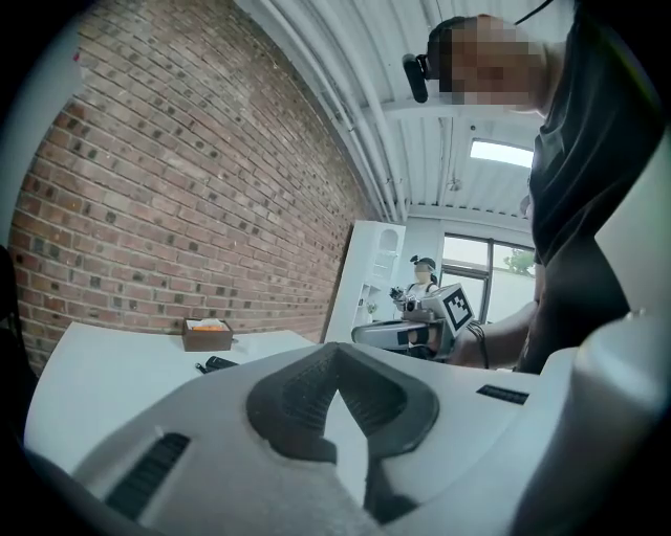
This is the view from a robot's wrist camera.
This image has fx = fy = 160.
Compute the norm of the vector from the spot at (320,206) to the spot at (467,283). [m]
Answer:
2.79 meters
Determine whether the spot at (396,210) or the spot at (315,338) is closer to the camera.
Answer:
The spot at (315,338)
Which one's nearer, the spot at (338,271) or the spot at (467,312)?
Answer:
The spot at (467,312)
